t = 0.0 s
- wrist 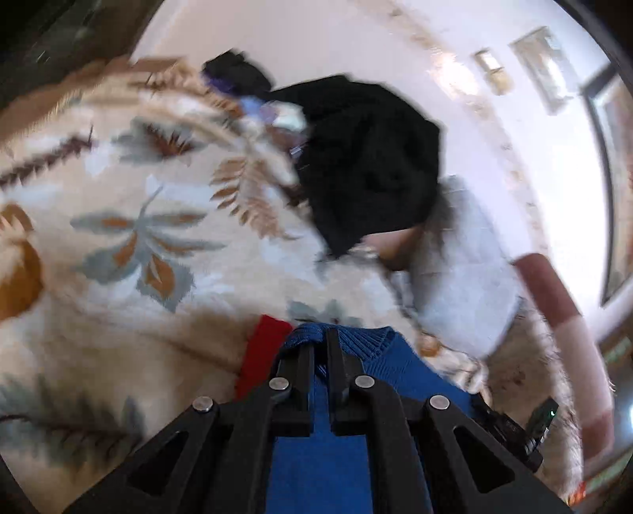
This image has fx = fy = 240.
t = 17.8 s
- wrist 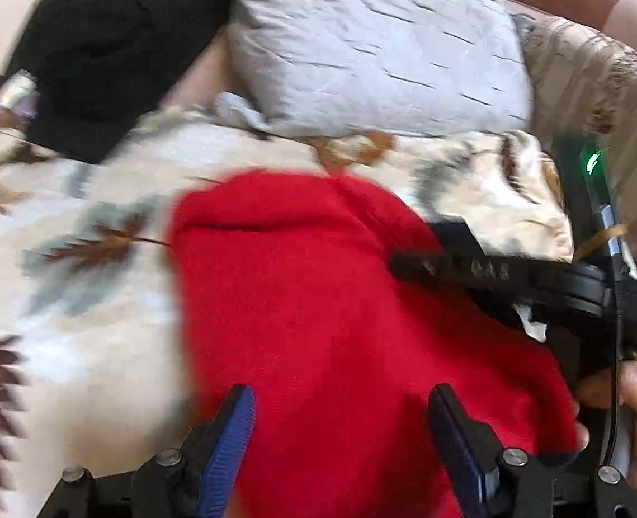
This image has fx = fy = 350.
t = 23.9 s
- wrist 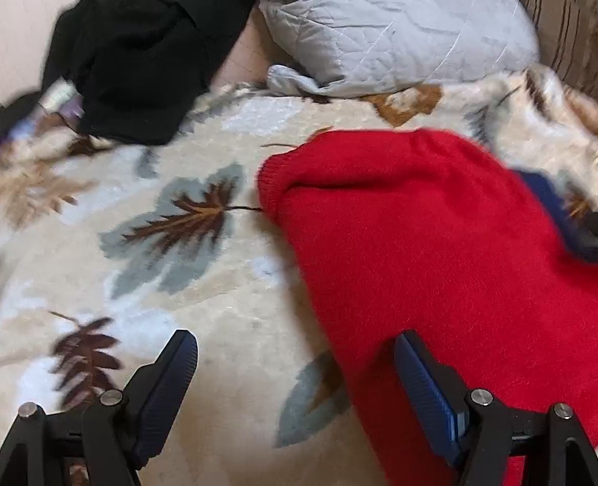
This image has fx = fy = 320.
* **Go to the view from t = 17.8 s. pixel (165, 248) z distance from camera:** 264mm
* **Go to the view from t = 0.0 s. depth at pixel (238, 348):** 205mm
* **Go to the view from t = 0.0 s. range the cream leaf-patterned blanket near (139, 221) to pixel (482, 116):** 959mm
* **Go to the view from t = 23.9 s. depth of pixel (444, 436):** 63mm
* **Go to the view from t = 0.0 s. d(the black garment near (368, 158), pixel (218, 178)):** 291mm
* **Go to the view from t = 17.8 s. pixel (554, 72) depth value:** 489mm
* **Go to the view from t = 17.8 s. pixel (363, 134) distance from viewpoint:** 430mm
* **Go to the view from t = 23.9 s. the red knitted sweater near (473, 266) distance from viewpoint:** 132mm
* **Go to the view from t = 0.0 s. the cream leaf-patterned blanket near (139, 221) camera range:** 193mm
